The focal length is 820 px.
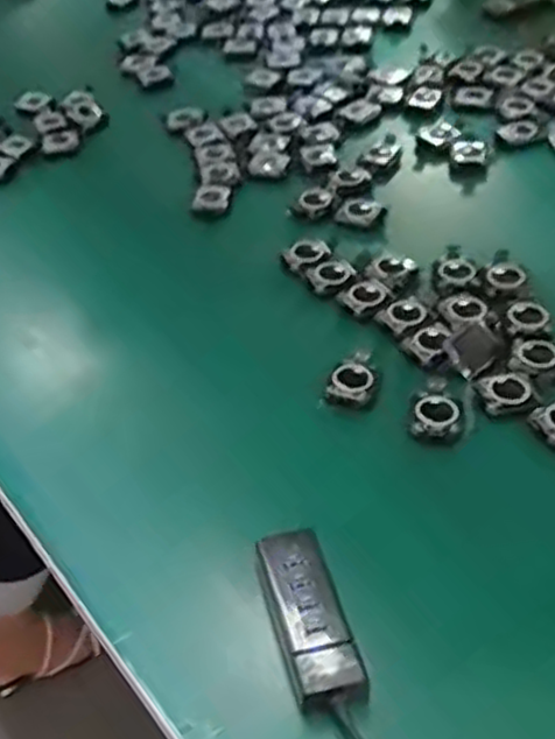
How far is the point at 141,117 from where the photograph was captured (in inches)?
37.19

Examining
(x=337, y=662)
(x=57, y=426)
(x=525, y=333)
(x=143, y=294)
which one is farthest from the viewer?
(x=57, y=426)

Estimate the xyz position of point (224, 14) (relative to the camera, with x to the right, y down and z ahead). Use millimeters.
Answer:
(-71, -457, 1121)

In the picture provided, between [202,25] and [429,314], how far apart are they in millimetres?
631

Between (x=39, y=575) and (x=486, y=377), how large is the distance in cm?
81.5

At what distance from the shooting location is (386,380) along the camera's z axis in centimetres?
61.8

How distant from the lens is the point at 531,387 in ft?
1.98

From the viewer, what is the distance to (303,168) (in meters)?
0.84

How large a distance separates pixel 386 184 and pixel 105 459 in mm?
552

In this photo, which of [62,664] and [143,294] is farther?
[62,664]

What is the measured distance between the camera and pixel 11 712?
1.20 meters

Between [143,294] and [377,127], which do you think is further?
[143,294]

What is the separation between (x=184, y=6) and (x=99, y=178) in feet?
1.24

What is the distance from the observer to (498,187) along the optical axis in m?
0.82

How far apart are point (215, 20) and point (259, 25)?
2.43 inches

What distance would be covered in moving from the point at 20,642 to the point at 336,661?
2.968ft

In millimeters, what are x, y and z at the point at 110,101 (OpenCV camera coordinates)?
(-198, -312, 992)

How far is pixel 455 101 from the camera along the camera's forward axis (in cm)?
92.5

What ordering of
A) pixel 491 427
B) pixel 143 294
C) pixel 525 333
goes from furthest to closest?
pixel 143 294
pixel 525 333
pixel 491 427

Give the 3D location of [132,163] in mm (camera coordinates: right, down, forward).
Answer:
(-155, -217, 894)

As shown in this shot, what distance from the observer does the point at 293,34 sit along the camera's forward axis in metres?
1.06

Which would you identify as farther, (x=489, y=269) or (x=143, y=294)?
(x=143, y=294)

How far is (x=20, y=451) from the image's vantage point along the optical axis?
3.670ft
